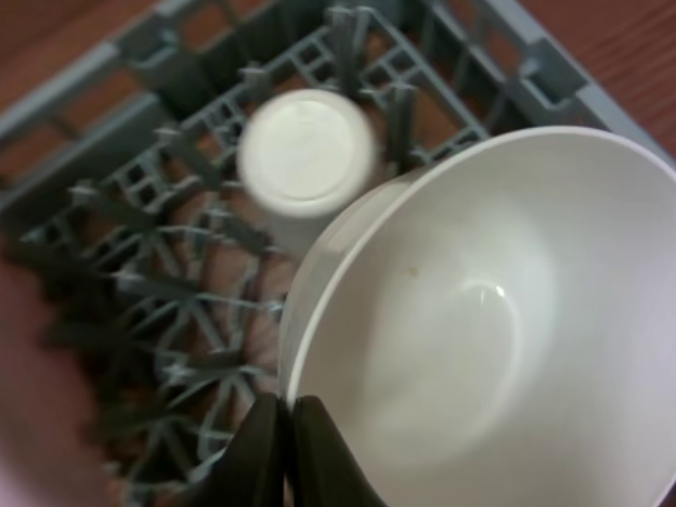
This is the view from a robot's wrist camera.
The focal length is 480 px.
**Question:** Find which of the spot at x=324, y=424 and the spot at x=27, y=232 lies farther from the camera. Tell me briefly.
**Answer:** The spot at x=27, y=232.

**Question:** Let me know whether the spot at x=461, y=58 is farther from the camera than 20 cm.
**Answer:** Yes

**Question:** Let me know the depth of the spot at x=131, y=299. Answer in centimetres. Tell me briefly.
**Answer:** About 29.4 cm.

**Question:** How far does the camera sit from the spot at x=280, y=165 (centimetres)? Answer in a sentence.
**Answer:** It's 20.2 cm away.

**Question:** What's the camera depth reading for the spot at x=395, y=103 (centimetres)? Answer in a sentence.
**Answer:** That's 23.4 cm.

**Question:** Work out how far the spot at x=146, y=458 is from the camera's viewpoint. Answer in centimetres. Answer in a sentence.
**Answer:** I'd estimate 27.2 cm.

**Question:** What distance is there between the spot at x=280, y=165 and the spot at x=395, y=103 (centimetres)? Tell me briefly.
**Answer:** Straight line: 7.0 cm.

